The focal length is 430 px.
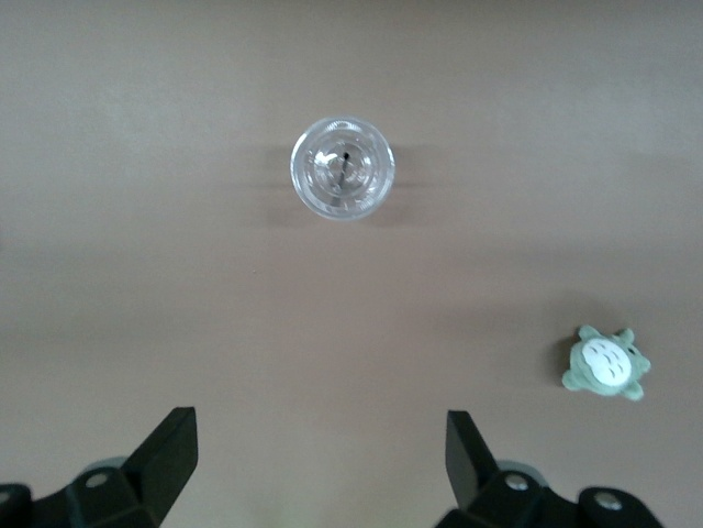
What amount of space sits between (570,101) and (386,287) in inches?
13.09

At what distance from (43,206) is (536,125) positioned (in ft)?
2.14

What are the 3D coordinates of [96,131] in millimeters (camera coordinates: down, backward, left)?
(-171, -538, 330)

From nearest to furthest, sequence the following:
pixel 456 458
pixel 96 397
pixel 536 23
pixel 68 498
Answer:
1. pixel 68 498
2. pixel 456 458
3. pixel 536 23
4. pixel 96 397

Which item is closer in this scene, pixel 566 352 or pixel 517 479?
pixel 517 479

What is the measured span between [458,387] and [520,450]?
146mm

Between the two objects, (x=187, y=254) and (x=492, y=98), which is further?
(x=187, y=254)

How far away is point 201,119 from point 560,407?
64.3cm

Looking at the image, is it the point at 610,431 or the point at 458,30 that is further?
the point at 610,431

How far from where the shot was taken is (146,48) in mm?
516

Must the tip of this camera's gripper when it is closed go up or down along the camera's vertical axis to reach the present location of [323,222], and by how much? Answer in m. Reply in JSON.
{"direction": "up", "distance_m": 0.117}

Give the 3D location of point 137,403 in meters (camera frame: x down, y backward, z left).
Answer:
(0.204, -0.627, 0.321)

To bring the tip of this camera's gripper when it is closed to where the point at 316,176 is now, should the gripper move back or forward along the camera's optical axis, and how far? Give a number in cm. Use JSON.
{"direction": "forward", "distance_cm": 25.4}

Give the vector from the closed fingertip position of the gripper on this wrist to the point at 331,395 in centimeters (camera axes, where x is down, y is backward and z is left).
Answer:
(13.0, -45.9, 2.3)

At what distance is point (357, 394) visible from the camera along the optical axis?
622mm

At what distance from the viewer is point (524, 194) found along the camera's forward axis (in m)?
0.56

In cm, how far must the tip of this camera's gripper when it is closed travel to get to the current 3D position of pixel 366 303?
42.7

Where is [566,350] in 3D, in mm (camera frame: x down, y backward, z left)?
(121, -606, -304)

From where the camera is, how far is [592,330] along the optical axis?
58.9 cm

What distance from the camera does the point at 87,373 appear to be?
616 millimetres

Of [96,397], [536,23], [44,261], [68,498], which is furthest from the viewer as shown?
[96,397]

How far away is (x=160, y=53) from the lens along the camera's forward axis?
0.52 meters

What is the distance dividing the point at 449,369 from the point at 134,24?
1.991 ft

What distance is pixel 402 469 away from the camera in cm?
65.2

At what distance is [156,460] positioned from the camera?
118 millimetres

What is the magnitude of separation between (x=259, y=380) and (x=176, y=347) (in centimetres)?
12.8

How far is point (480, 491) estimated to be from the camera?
4.35 inches
